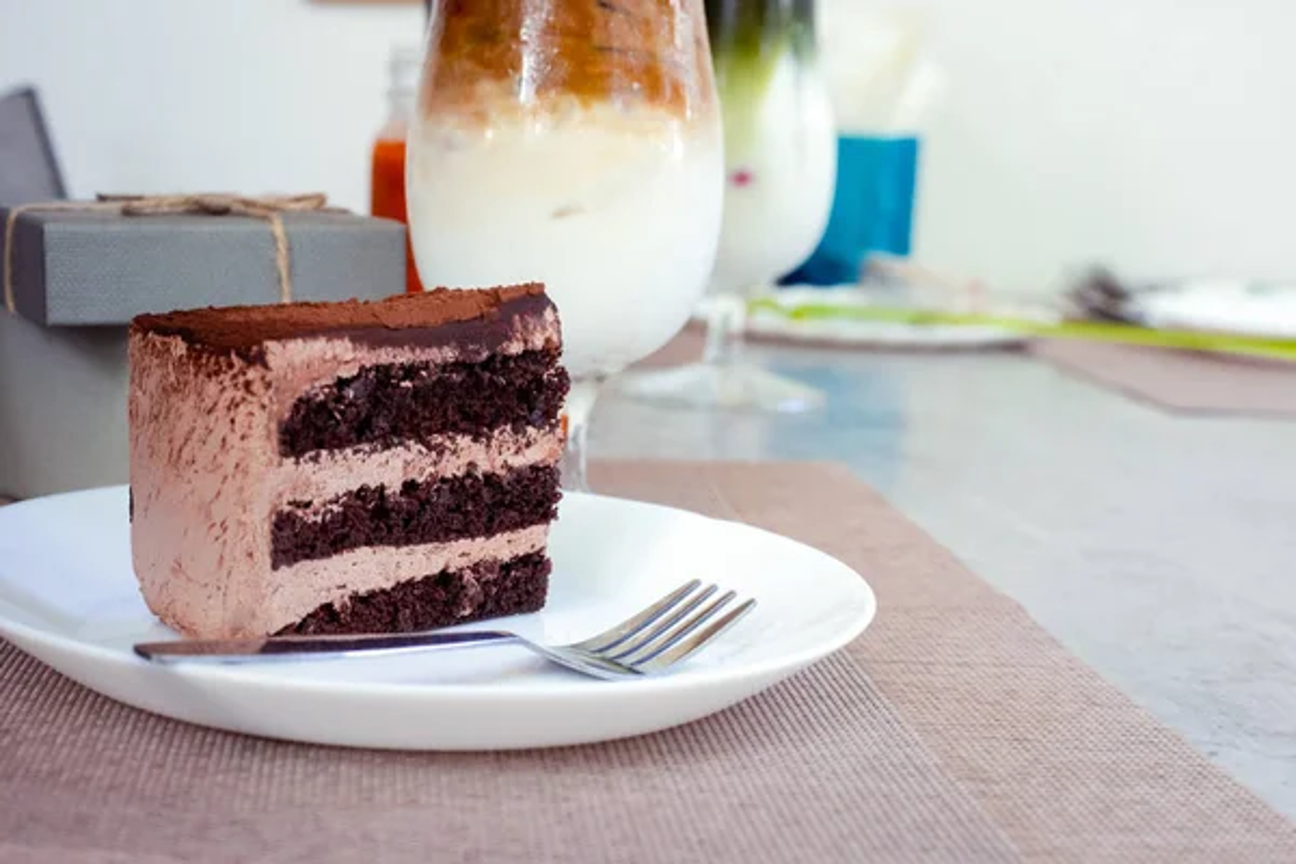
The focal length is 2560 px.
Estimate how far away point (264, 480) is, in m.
0.608
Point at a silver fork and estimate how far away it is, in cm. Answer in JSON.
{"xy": [588, 657], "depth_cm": 59.9}
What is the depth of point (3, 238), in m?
0.801
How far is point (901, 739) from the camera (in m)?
0.584
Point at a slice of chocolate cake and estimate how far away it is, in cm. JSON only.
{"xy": [346, 463], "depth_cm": 63.1}
